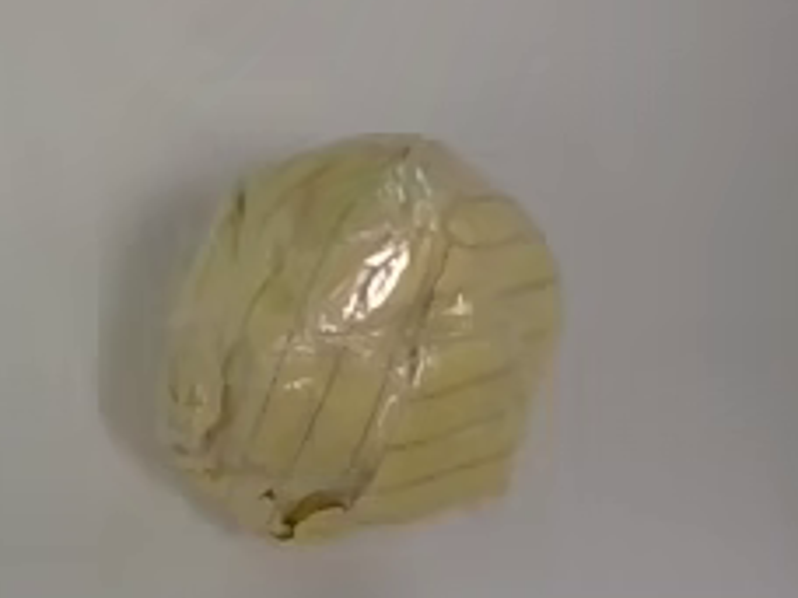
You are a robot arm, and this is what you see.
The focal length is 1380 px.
Input: Quick check: the trash near column 365, row 333 wider than 3cm?
Output: yep
Input: What depth does the camera see the trash near column 365, row 333 at in cm?
Output: Looking through the camera, the trash near column 365, row 333 is about 20.3cm away.
